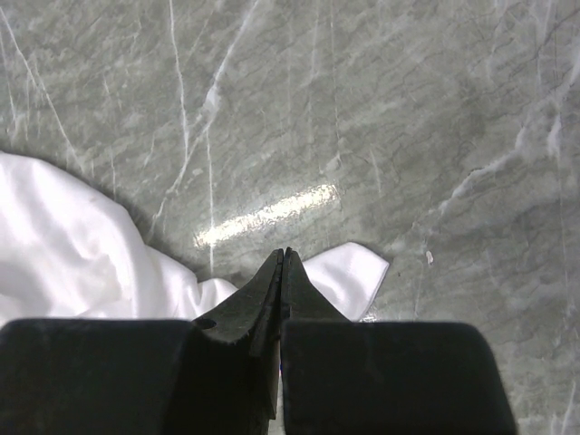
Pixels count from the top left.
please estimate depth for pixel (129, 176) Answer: It's 29 centimetres away.
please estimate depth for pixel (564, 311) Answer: It's 19 centimetres away.
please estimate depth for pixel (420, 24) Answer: It's 21 centimetres away.
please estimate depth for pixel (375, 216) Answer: It's 22 centimetres away.
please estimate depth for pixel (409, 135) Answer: It's 21 centimetres away.
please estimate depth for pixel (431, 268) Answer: It's 22 centimetres away.
